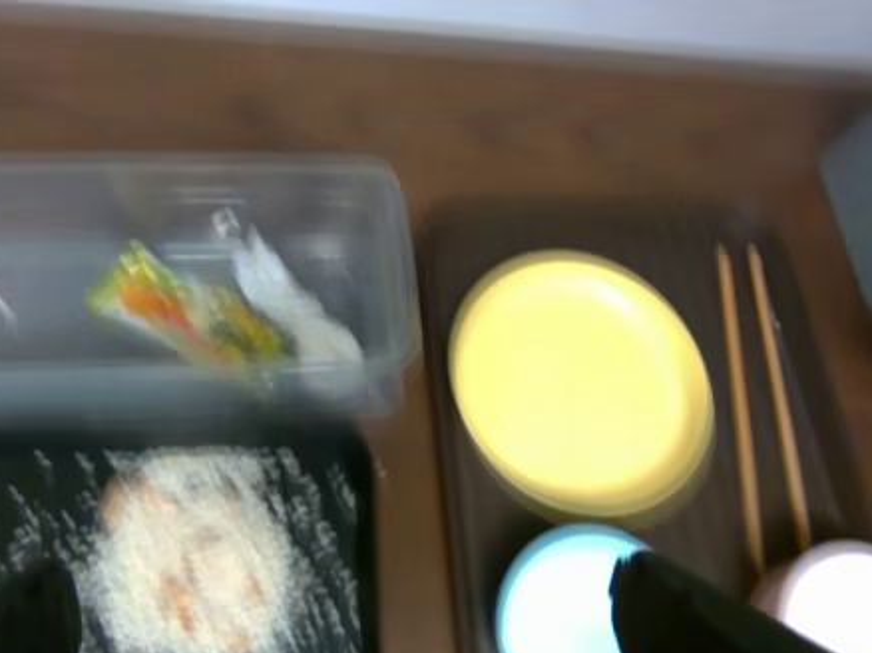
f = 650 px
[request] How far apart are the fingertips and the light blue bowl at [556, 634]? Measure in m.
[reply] Roughly 0.36 m.
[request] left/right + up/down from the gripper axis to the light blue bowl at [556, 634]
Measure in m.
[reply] Right by 0.14 m, down by 0.26 m.
